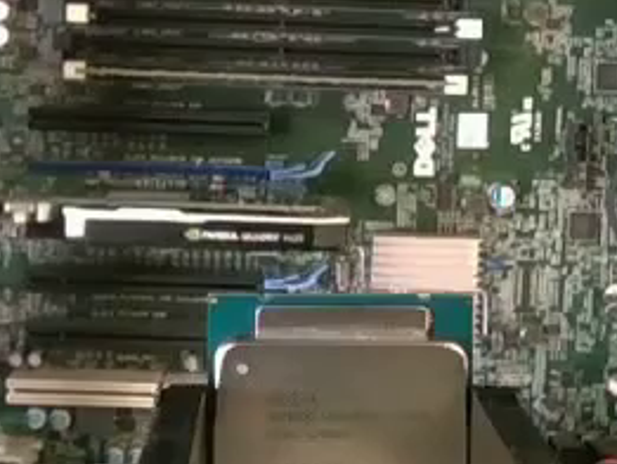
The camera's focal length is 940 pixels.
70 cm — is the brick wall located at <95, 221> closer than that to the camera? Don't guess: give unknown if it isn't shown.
unknown

At which pixel can you see the green motherboard, and how far away, in cm? Don't guess: give unknown if it isn't shown.
<549, 102>, 36.3 cm

